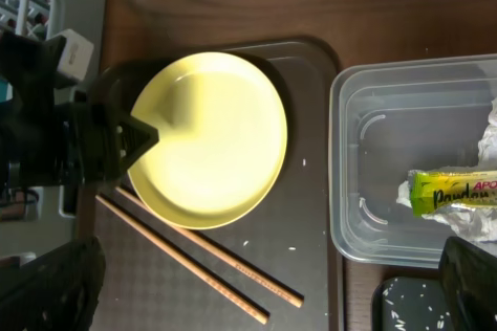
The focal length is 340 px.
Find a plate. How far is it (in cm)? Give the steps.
Location: (203, 177)
Edge pixels: (205, 229), (211, 52)
Size in the image = √((211 - 205)² + (229 - 52)²) = 177 px
Physical size ≈ 18.8 cm
Depth = focal length · physical size / size in the image = 340 · 18.8 / 177 = 36.1 cm
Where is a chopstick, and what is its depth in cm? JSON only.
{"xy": [213, 282], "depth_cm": 34.5}
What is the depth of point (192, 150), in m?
0.376
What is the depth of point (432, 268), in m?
0.290
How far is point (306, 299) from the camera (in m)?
0.319
